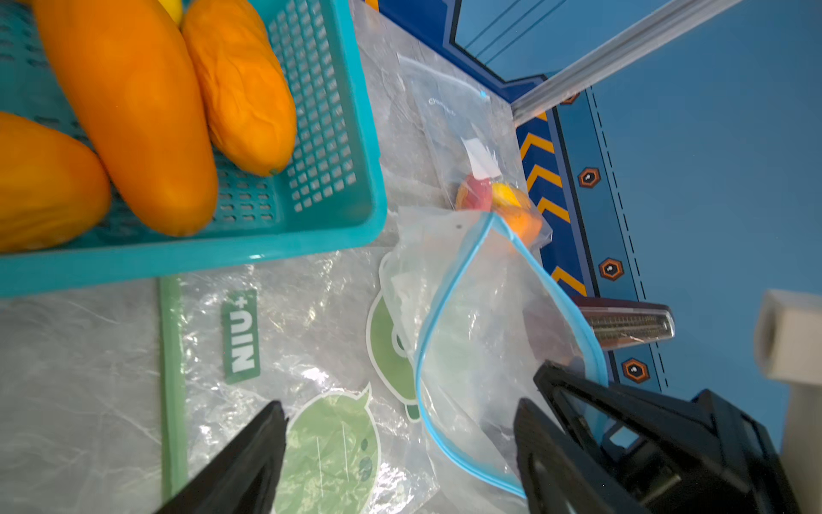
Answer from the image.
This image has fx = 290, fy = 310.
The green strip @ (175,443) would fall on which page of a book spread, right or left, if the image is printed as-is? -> left
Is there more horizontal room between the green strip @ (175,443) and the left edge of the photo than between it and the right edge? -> no
